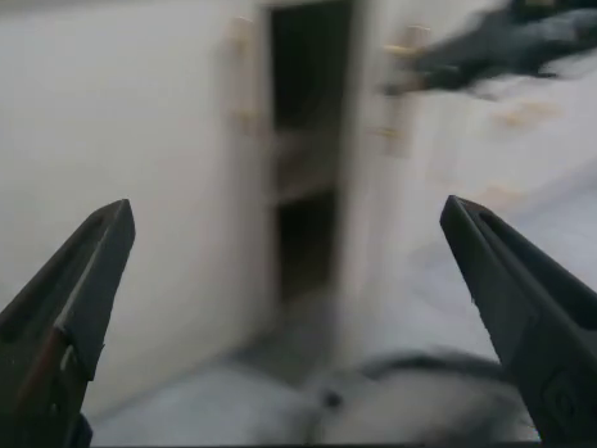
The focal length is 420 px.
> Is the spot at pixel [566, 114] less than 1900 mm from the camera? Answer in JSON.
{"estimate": true}
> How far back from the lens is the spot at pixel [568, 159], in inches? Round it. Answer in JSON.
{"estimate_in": 47}
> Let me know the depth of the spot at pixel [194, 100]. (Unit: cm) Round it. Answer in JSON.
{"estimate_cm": 47}
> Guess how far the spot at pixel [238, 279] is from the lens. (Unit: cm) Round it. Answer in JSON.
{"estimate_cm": 69}
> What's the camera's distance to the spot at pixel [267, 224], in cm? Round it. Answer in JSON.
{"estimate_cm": 66}
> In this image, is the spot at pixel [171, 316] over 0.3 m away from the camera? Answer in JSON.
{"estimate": true}
